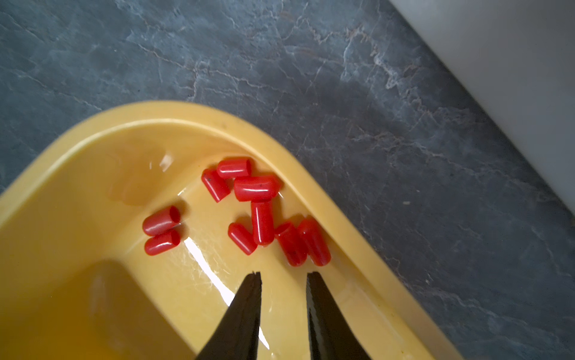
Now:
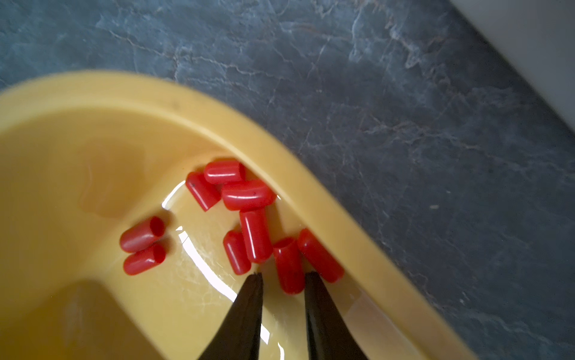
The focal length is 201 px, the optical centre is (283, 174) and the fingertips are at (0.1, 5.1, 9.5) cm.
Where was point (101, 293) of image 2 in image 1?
[122, 271]
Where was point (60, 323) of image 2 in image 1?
[87, 294]
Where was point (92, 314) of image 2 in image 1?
[113, 289]
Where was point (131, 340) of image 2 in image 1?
[146, 313]
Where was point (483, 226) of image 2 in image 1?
[445, 219]
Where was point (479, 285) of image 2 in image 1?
[441, 268]
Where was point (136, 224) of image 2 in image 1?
[157, 212]
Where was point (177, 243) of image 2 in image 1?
[190, 229]
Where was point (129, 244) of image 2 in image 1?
[150, 228]
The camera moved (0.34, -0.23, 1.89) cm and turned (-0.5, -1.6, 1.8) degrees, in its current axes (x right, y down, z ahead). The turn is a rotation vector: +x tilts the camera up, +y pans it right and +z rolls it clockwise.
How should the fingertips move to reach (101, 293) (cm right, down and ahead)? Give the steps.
In image 1: (122, 271)
Lens distortion: small
With the camera's turn undone = (122, 271) rotated by (0.5, 1.6, -1.8) degrees = (135, 272)
Shift in x = 135 - 101 = 34 px
Pixels from centre = 135 - 283 = -148 px
Depth = (focal length * move right - pixels from centre * move ahead) / shift = (201 * 0.34 - (-148) * 1.89) / 34 = (68.34 - (-279.72)) / 34 = 348.06 / 34 = 10.2 cm
Right of the camera ≈ -9.2 cm
Down from the camera ≈ 5.6 cm
Offset = (right, down, depth) - fingertips = (-9.2, 5.6, 10.2) - (0.1, 5.1, 9.5) = (-9.3, 0.5, 0.7) cm
Between the fingers? no
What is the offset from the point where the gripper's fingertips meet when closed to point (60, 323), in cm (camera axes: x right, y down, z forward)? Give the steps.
In image 1: (87, 294)
Lens distortion: small
With the camera's turn undone = (87, 294) rotated by (0.5, 1.6, -1.8) degrees = (102, 294)
Shift in x = 102 - 60 = 42 px
Pixels from centre = 102 - 283 = -181 px
Depth = (focal length * move right - pixels from centre * move ahead) / shift = (201 * 0.34 - (-181) * 1.89) / 42 = (68.34 - (-342.09)) / 42 = 410.43 / 42 = 9.8 cm
Right of the camera ≈ -10.8 cm
Down from the camera ≈ 6.8 cm
Offset = (right, down, depth) - fingertips = (-10.8, 6.8, 9.8) - (0.1, 5.1, 9.5) = (-10.9, 1.7, 0.3) cm
Between the fingers? no
